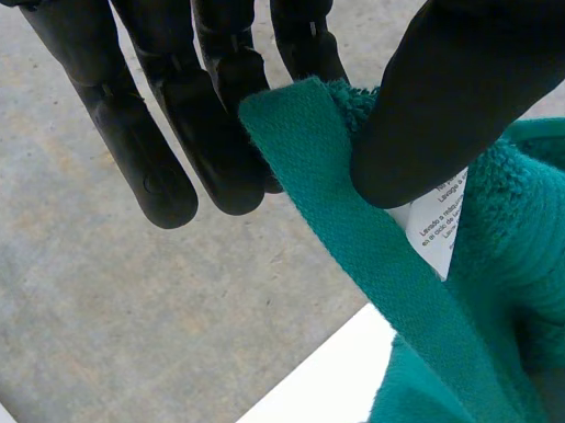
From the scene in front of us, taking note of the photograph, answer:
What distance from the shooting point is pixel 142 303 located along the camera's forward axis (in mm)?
615

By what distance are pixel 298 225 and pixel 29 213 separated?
0.39 meters

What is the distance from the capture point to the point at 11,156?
23.96 inches

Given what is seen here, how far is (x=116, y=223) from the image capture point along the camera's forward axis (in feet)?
2.03

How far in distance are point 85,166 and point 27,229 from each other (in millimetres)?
118

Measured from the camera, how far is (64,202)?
0.61m

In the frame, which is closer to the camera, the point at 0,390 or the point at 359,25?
the point at 0,390

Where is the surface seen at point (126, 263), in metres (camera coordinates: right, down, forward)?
(-0.223, 0.075, 0.617)

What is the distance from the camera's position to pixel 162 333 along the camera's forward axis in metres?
0.61

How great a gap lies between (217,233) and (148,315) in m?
0.15

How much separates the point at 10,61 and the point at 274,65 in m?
0.38

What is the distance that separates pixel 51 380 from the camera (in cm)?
59.1

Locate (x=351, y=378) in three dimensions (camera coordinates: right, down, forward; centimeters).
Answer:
(7.5, 18.3, 46.7)

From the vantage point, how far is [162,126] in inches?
25.26

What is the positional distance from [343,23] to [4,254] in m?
0.61

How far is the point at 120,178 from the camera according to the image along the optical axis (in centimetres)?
62.5

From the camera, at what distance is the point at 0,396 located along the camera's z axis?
580 mm

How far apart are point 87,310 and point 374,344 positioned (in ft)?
1.30

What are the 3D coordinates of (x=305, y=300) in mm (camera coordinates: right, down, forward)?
(34, 134, 646)
